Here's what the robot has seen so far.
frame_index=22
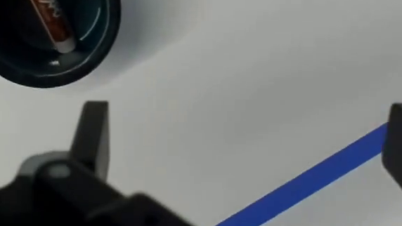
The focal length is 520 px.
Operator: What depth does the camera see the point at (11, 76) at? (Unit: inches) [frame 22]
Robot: 13.1
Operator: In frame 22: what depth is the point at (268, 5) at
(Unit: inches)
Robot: 17.5
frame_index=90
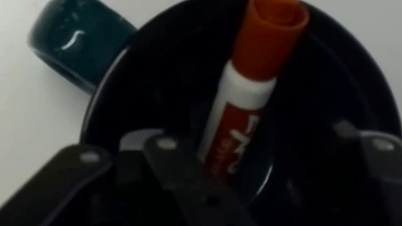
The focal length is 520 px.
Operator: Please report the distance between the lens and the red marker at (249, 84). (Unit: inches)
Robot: 6.3
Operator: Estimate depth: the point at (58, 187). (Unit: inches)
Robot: 4.2
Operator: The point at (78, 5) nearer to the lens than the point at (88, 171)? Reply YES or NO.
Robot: NO
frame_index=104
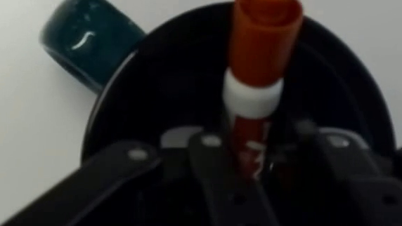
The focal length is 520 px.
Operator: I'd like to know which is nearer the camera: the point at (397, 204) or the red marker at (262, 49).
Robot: point at (397, 204)
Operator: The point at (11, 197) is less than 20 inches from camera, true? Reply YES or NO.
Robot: YES
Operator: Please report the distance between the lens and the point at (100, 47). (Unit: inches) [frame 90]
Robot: 6.4
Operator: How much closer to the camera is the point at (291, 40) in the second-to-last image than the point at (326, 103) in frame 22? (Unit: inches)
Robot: 13.2
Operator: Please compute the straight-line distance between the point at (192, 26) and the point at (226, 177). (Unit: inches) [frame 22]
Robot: 5.6
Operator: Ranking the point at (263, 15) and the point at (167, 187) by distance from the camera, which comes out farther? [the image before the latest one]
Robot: point at (263, 15)
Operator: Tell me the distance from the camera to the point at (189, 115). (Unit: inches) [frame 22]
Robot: 18.0
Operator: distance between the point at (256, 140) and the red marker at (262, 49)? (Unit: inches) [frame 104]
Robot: 1.3
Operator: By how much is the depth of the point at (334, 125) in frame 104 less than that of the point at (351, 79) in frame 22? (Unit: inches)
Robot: 12.0
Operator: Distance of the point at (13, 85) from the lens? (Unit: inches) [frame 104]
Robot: 9.1
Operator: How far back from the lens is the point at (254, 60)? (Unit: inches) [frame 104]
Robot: 5.1
